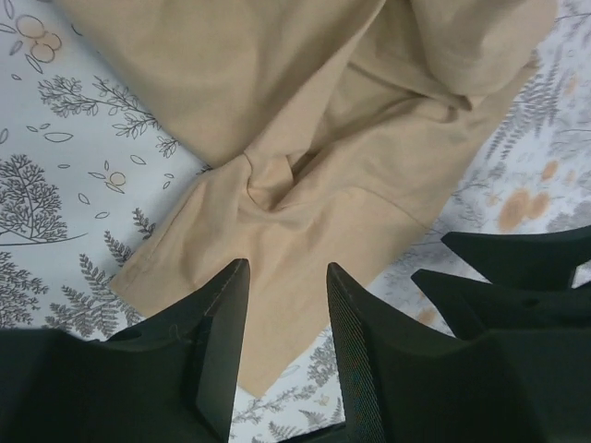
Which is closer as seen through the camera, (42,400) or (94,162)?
(42,400)

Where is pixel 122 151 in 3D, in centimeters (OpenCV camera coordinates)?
(-8.4, -3.7, 18.3)

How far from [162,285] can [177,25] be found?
0.14 metres

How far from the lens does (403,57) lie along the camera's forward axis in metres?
0.21

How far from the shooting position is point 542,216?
38.9 cm

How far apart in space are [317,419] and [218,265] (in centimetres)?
21.7

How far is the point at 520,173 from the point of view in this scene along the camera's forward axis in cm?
34.0

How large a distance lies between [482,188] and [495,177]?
17mm

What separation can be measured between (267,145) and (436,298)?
0.562 ft

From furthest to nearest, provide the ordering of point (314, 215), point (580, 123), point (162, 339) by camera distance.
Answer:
point (580, 123)
point (314, 215)
point (162, 339)

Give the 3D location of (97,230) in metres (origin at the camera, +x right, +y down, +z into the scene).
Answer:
(-0.102, 0.003, 0.192)

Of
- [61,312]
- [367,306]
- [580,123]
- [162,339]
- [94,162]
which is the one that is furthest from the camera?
[580,123]

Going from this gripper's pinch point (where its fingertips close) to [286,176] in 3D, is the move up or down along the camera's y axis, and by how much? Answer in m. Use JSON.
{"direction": "up", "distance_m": 0.046}

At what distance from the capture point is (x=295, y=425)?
0.34 metres

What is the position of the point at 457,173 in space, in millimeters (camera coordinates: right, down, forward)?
(132, -40, 280)

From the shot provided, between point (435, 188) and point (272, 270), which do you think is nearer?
point (272, 270)

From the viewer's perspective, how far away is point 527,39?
18.7 centimetres

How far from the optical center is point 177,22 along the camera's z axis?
0.562ft

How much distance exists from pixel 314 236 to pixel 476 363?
0.22 meters

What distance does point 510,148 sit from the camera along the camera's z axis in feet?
1.05

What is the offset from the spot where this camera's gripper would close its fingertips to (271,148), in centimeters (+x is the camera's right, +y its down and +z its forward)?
(-0.7, -5.8, 4.0)

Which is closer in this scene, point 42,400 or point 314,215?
point 42,400

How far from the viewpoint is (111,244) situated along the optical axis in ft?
0.65

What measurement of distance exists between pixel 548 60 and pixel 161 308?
1.176 feet

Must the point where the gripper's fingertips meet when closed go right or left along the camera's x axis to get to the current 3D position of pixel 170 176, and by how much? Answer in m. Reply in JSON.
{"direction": "left", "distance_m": 0.063}

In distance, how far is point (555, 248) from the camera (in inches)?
10.11

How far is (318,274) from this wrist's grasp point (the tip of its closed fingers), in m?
0.13
